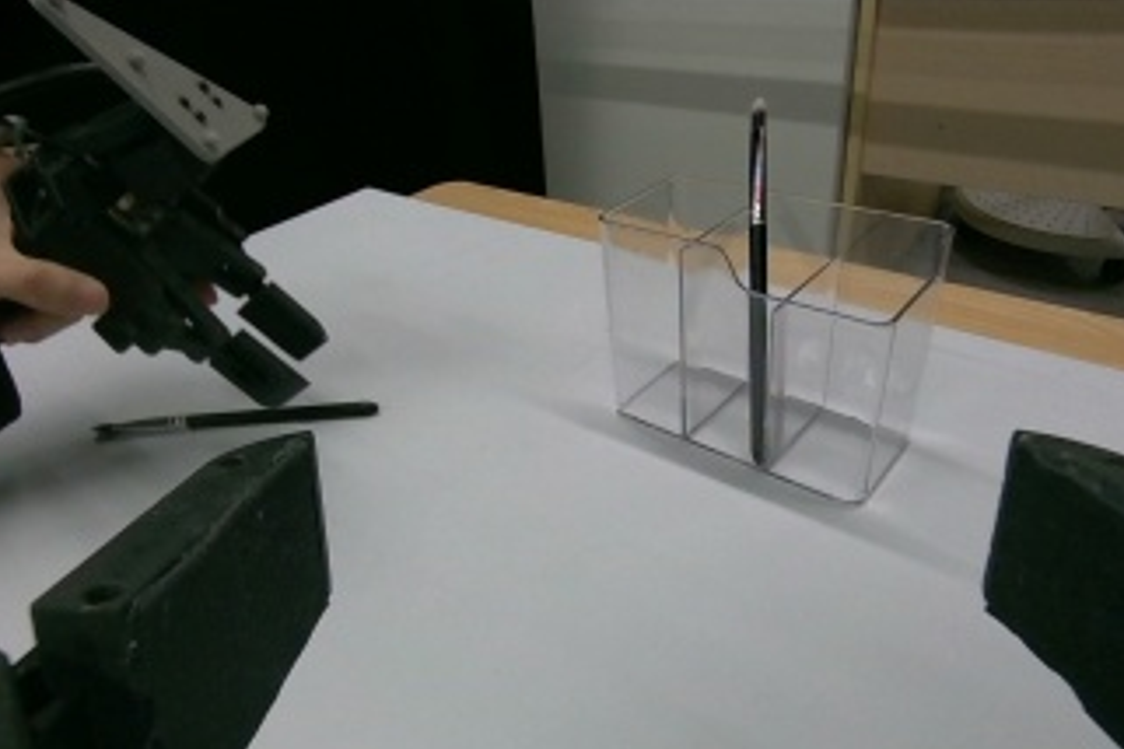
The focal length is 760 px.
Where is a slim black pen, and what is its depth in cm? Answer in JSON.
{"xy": [344, 407], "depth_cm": 39.4}
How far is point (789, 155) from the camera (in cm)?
151.4
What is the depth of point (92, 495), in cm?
35.8
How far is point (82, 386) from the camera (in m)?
0.446
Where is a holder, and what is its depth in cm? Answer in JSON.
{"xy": [859, 260], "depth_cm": 31.1}
